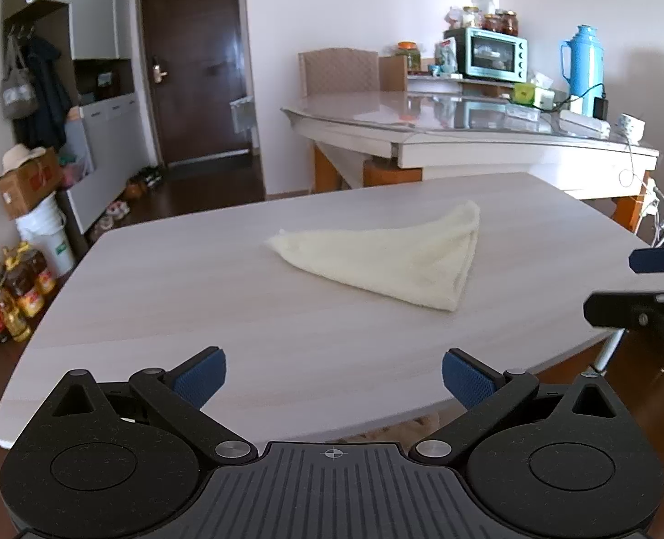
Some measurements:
Can you tell me whether pixel (229, 386) or pixel (139, 164) is closer to the camera?
1. pixel (139, 164) 2. pixel (229, 386)
=> 2
Any idea how far pixel (446, 197) is from pixel (216, 261)?
1. 162 centimetres 2. 35 centimetres 3. 75 centimetres
=> 2
Measure pixel (139, 164) to pixel (512, 68), straight line.
1. 315 centimetres 2. 512 centimetres
=> 1
I want the one farther from the camera, pixel (206, 158) or pixel (446, 197).
1. pixel (446, 197) 2. pixel (206, 158)
=> 2
What's farther from the viewpoint: pixel (512, 68) or pixel (216, 261)?
1. pixel (216, 261) 2. pixel (512, 68)
=> 2
Checking: how far is pixel (80, 232) from my camera right now?
1. 173 centimetres 2. 350 centimetres
=> 1
